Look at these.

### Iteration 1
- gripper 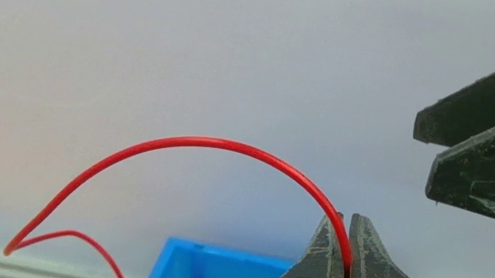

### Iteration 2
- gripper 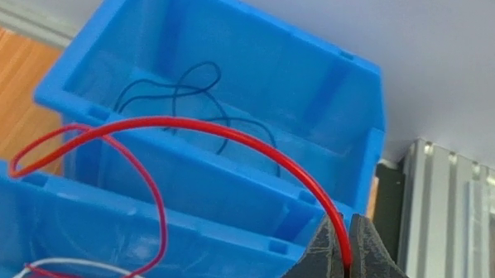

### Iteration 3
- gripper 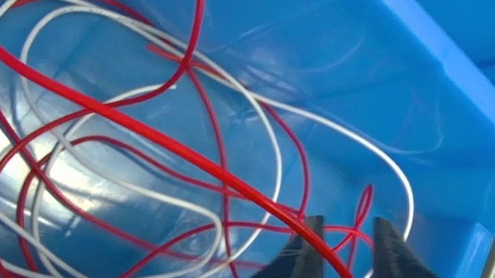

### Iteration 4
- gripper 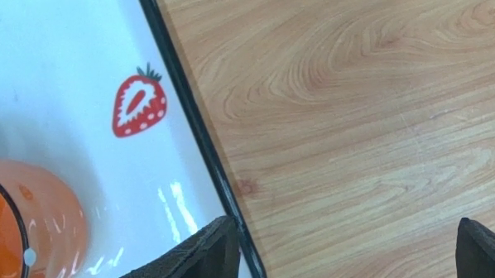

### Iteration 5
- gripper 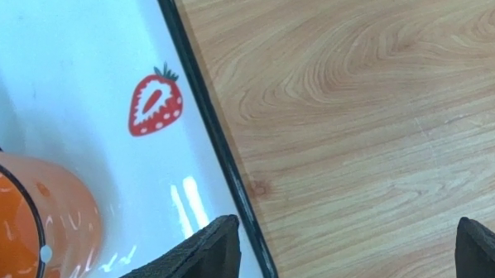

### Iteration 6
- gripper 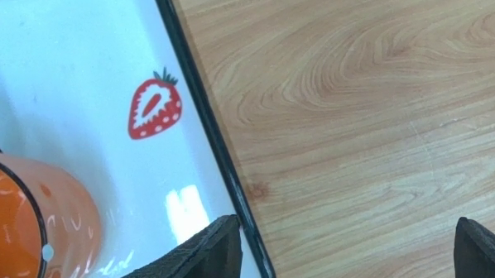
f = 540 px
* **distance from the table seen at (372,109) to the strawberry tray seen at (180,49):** 12.2 cm
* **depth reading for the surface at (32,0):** 34.8 cm
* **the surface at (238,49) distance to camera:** 34.4 cm
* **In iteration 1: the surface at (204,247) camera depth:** 61.7 cm
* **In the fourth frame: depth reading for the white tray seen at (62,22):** 33.9 cm
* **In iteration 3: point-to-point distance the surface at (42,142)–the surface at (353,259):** 14.6 cm
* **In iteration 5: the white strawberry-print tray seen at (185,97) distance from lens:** 33.1 cm
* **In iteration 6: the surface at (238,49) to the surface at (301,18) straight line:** 4.5 cm
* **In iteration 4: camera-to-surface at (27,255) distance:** 24.6 cm
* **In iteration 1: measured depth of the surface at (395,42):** 47.4 cm
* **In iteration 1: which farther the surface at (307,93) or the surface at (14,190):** the surface at (14,190)
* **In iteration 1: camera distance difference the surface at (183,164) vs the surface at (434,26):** 16.3 cm
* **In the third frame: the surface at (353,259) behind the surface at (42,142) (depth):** 5.2 cm
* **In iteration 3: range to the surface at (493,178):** 20.0 cm
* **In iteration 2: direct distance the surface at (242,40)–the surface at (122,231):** 19.0 cm
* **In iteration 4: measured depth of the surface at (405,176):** 32.8 cm
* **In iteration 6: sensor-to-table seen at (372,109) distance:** 33.6 cm
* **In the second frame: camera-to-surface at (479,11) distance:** 42.2 cm
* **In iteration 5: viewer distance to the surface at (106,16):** 33.8 cm
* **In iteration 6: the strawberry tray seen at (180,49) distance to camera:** 33.2 cm
